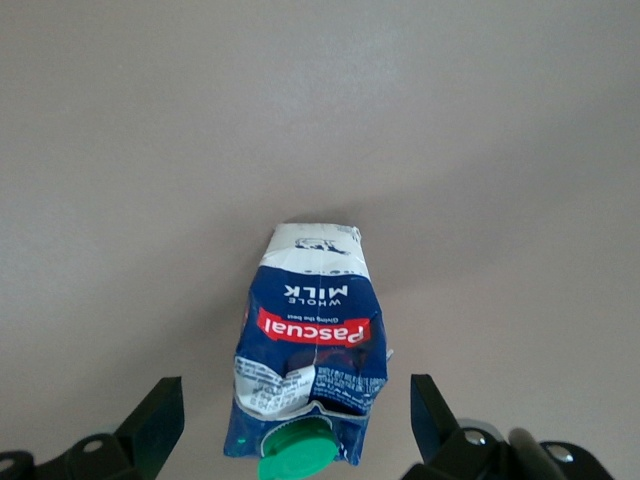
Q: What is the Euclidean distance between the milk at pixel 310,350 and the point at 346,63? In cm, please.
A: 24.4 cm
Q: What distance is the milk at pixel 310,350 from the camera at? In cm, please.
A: 17.1 cm
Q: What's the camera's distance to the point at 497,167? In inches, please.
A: 13.5 in
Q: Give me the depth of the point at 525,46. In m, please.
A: 0.321 m
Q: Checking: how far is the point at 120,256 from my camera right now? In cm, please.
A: 34.1 cm
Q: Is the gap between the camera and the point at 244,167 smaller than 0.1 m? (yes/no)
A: no
